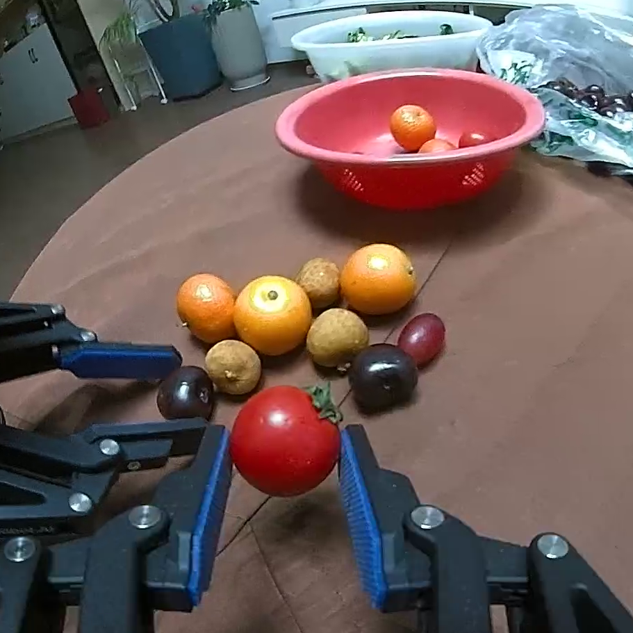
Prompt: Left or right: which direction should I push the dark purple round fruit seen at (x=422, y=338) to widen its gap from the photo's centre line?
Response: right

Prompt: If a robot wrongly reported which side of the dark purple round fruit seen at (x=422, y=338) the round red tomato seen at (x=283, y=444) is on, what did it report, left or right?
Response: right

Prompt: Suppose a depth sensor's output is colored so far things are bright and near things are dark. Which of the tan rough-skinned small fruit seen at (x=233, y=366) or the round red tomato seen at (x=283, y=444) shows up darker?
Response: the round red tomato

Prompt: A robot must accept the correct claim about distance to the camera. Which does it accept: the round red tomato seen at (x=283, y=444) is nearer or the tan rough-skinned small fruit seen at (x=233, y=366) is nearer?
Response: the round red tomato is nearer

